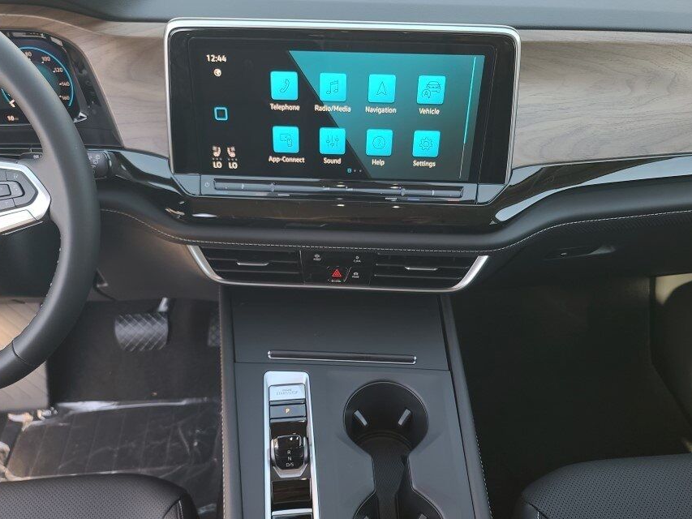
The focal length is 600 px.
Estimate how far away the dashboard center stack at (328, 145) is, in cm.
64.2
